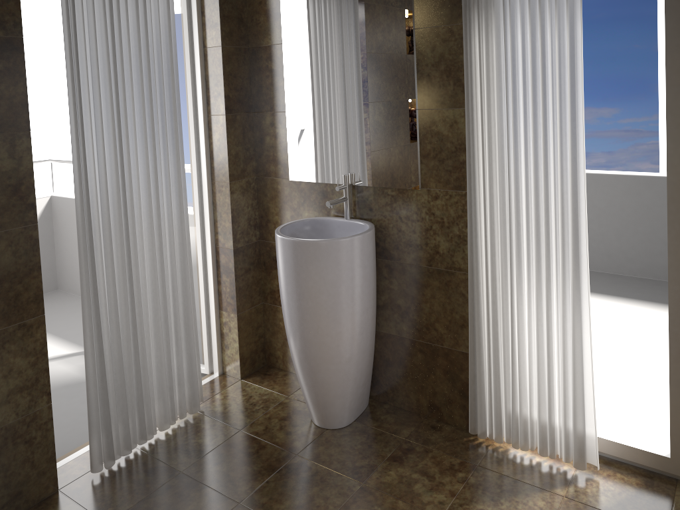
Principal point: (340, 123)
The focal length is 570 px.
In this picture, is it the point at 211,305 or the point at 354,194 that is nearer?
the point at 354,194

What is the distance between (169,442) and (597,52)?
1630 centimetres

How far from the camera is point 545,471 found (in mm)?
2250

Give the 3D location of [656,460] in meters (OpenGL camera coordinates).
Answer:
(1.21, -1.29, -2.20)

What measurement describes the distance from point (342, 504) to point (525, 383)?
850mm

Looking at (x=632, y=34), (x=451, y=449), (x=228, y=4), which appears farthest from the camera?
(x=632, y=34)

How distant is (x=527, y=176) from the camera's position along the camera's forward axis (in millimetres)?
2274

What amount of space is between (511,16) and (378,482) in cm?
189

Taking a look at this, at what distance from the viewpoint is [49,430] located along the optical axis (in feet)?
7.36

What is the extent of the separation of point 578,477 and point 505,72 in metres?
1.59

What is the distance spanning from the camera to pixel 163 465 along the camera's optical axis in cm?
240

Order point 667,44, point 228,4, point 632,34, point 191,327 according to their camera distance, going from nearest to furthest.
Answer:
point 667,44
point 191,327
point 228,4
point 632,34

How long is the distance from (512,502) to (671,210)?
121 centimetres

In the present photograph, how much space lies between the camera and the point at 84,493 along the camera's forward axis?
225cm

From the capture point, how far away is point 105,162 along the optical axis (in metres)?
2.39

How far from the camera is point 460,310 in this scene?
2.52 m

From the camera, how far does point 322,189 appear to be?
292cm

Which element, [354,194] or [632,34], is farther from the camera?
[632,34]

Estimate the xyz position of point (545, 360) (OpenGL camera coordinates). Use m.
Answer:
(0.82, -0.94, -2.29)

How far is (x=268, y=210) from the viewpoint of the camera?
315cm

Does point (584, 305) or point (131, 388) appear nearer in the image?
point (584, 305)

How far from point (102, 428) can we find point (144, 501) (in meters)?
0.34

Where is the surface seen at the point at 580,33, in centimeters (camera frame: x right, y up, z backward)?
(90, 33, -214)
